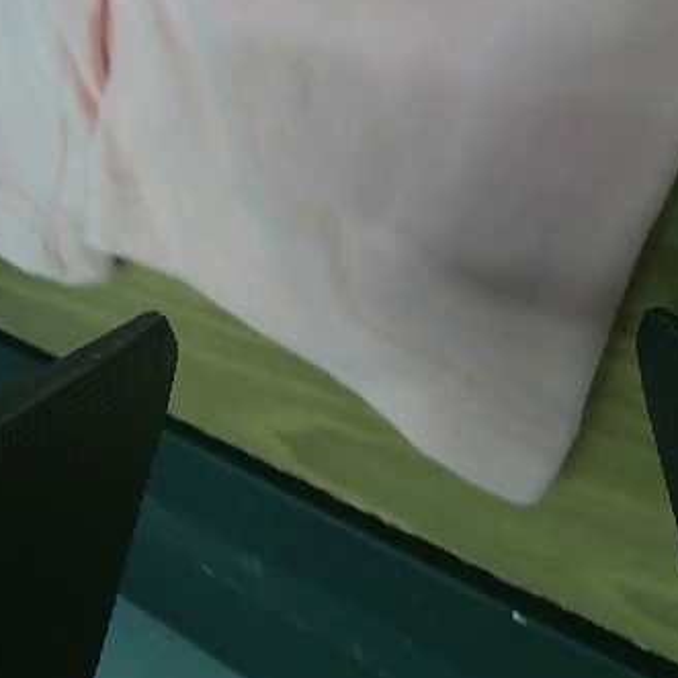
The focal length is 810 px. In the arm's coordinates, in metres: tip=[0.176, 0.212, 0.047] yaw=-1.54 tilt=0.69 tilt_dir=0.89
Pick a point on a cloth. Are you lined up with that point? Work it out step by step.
Cloth: at (334, 23)
Spot straight below the gripper: (486, 255)
Error right in the image ~ -0.035 m
Error up in the image ~ 0.046 m
Image right, in the arm's axes = (cos(yaw), sin(yaw)) = (cos(-1.54), sin(-1.54)) = (0.031, -1.000)
Image up, in the arm's axes = (-sin(yaw), cos(yaw)) = (1.000, 0.031)
Move = error right * image right + error up * image up = -0.035 * (0.031, -1.000) + 0.046 * (1.000, 0.031) = (0.045, 0.036) m
Target = tip + move = (0.176, 0.212) + (0.045, 0.036) = (0.221, 0.248) m
Length of the move = sqrt(0.045**2 + 0.036**2) = 0.058 m
Lined up (within 0.02 m)? 0.058 >= 0.02, so no
